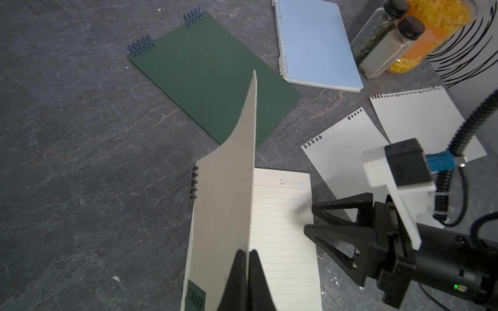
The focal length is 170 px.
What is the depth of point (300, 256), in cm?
24.9
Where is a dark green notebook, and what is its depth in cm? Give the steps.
Position in the image: (199, 64)
Opposite edges: (165, 34), (273, 130)
Size in the image = √((273 − 165)² + (130 − 34)²) = 144 px
Actual size ≈ 26.4 cm
Distance from the camera = focal length × actual size / size in the image = 170 × 26.4 / 144 = 31.2 cm
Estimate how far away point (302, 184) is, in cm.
28.5
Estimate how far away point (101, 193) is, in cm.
22.6
